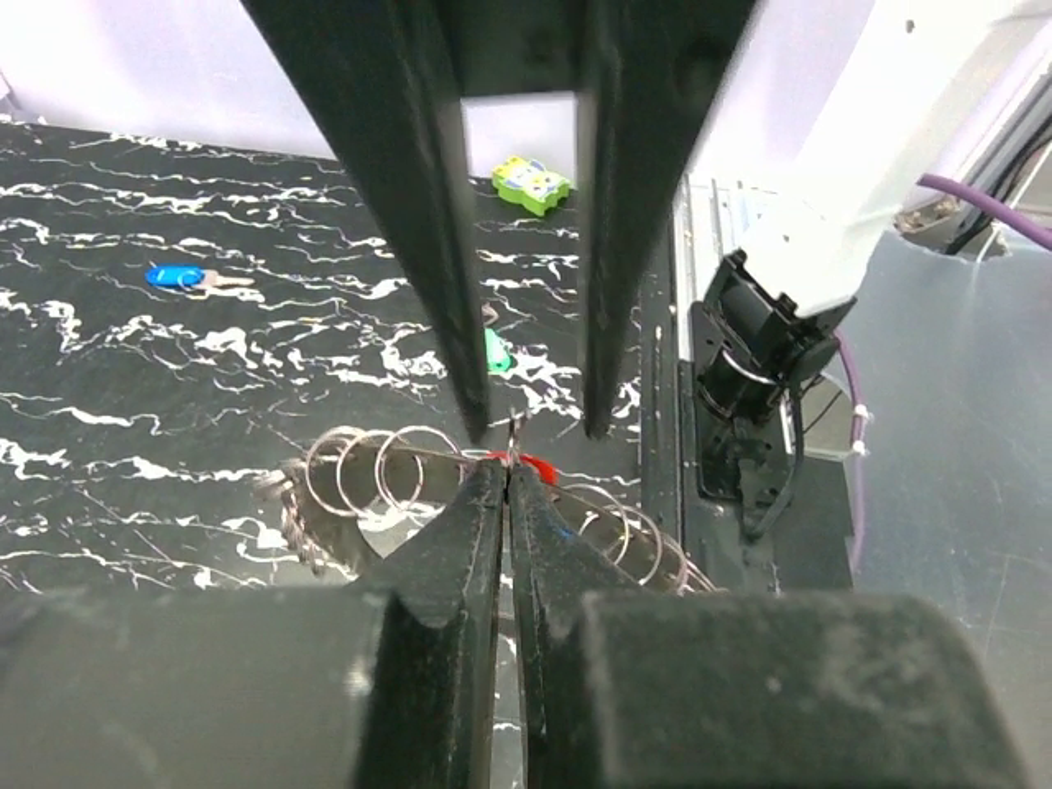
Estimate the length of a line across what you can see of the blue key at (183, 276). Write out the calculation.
Physical span: about 5.1 cm
Edges: (147, 276), (204, 276)
Apparent span = 204 - 147 = 57 px
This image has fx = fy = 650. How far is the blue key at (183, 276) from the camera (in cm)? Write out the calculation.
Depth = focal length * physical span / apparent span = 650 * 5.1 / 57 = 58.2 cm
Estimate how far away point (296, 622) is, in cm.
4.0
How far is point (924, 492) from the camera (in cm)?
49.9
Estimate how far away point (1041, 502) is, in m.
0.501
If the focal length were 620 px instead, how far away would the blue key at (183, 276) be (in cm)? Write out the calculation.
Depth = focal length * physical span / apparent span = 620 * 5.1 / 57 = 55.5 cm
